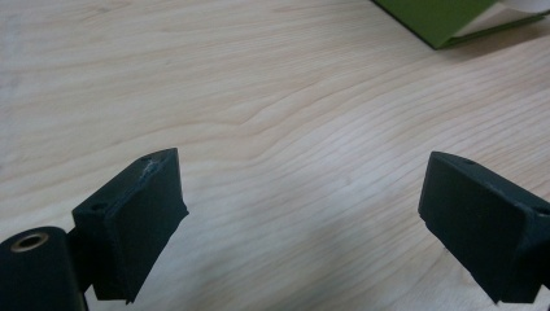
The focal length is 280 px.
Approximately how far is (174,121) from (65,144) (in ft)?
0.19

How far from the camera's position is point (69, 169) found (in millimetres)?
140

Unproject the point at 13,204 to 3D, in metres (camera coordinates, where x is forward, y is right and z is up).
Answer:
(0.128, -0.120, -0.022)

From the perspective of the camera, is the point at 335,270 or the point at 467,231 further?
the point at 335,270

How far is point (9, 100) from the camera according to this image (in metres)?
0.17

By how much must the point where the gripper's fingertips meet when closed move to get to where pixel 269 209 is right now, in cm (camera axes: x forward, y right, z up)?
(1.9, -1.2, -1.8)

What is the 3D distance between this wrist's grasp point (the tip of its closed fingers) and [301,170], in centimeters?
3.2

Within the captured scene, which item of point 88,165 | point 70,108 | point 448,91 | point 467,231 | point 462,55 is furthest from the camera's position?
point 462,55

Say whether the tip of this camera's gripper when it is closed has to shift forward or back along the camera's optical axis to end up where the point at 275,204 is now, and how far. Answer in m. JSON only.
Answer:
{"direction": "forward", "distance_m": 0.021}

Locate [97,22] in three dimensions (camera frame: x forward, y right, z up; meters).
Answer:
(0.215, -0.136, 0.103)

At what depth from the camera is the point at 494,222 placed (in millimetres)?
66

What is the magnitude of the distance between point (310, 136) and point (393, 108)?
0.06m

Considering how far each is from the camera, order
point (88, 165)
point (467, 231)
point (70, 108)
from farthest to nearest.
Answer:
point (70, 108), point (88, 165), point (467, 231)

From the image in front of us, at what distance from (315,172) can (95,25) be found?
0.665ft

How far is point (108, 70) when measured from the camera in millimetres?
184

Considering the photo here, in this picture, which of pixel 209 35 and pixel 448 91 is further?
pixel 209 35

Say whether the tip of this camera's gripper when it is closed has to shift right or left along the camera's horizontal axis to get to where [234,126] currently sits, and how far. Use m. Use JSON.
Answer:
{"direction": "left", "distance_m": 0.033}

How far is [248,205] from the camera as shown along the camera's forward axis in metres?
0.13

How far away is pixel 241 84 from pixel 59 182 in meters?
0.11

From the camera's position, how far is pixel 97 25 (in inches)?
8.36

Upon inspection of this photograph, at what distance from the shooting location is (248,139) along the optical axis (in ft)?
0.51

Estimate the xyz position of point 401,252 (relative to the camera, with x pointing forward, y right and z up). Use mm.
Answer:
(123, 55, -42)

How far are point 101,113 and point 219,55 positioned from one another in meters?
0.09

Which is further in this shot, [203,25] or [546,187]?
[203,25]

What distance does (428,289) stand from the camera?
11.5cm

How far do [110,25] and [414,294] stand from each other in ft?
0.85

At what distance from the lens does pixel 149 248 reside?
0.07 meters
